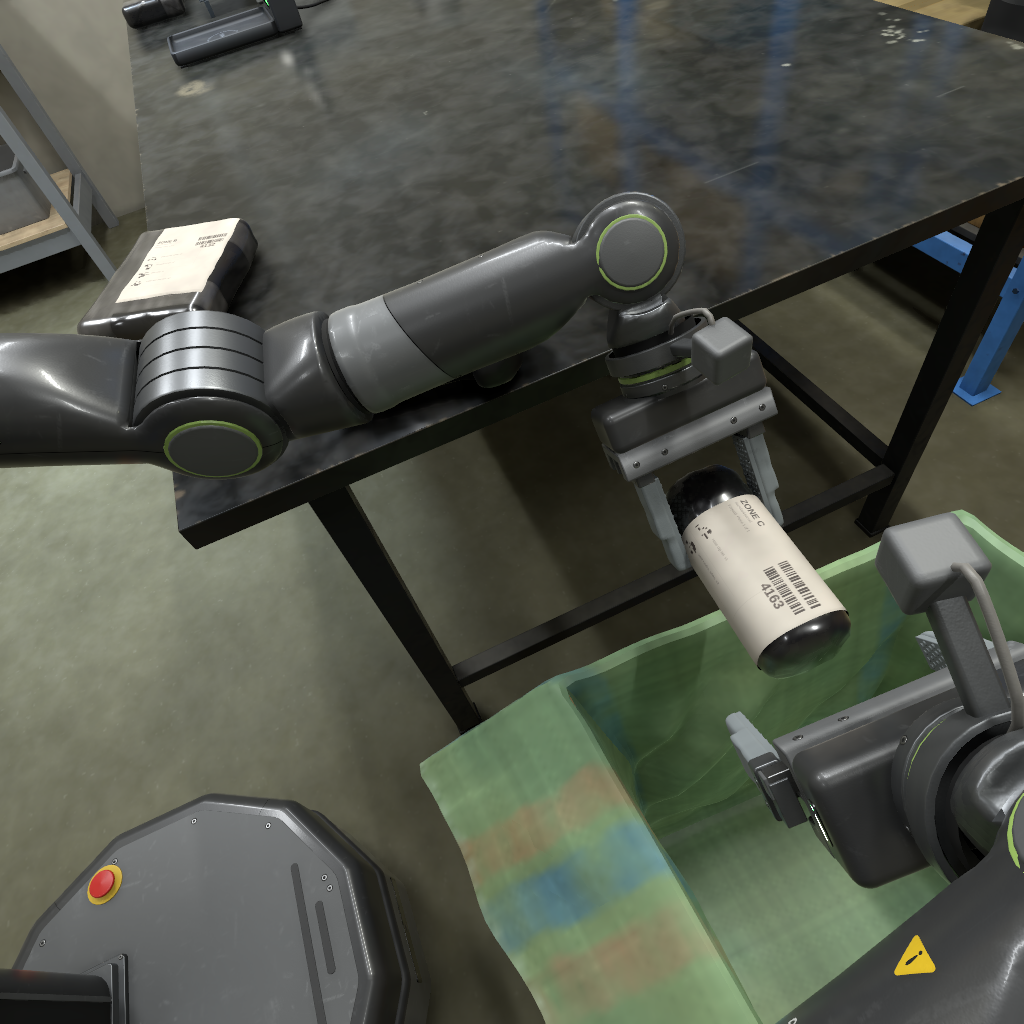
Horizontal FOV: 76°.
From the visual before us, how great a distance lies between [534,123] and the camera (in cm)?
91.0

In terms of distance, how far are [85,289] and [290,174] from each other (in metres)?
2.078

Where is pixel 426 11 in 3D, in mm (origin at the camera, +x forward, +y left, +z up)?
(1314, 172, 1010)

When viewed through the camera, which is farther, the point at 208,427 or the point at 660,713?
the point at 660,713

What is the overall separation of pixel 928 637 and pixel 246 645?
4.357 ft

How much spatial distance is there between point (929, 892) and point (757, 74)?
3.854 feet

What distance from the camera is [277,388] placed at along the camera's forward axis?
1.361 feet

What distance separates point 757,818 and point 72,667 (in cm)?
142.5

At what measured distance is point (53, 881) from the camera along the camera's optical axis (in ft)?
3.808

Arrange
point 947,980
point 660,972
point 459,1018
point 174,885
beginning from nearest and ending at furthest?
point 947,980 → point 660,972 → point 174,885 → point 459,1018

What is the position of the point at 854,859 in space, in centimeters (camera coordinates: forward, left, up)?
(24.1, -12.7, -12.9)

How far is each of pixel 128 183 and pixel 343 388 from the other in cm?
312.4

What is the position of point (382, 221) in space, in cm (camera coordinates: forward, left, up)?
(81.1, 16.1, 36.2)

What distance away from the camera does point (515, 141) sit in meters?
0.885

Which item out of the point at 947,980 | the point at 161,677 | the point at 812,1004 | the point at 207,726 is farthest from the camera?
the point at 161,677

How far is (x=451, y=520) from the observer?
1.511 meters

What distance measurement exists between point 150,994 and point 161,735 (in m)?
0.581

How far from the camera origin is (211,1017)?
2.541 ft

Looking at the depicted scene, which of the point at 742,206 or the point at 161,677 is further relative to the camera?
the point at 161,677

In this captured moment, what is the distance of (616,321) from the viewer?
40.9 centimetres

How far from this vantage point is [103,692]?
54.49 inches

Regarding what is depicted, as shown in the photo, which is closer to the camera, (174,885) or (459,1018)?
(174,885)

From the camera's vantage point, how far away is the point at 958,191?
65.0 centimetres
